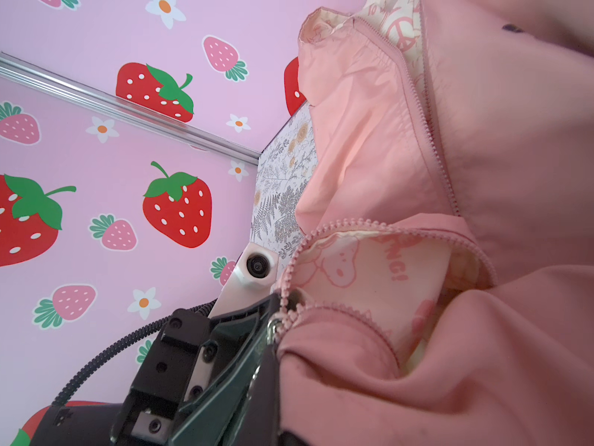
which is nearer, pixel [193, 116] or pixel [557, 129] -> Pixel [557, 129].
Estimate the distance that separates pixel [355, 16] and pixel [58, 60]. (in cm) -> 62.0 centimeters or so.
If I'm looking through this camera, how far away is pixel [58, 60]? (in cm) -> The depth is 49.4 centimeters.
Estimate the camera's range to pixel [355, 16]. (in cm) -> The camera is 29.1 centimeters from pixel [355, 16].
Camera distance of pixel [67, 315]? (in cm) -> Depth: 47.3 centimeters.
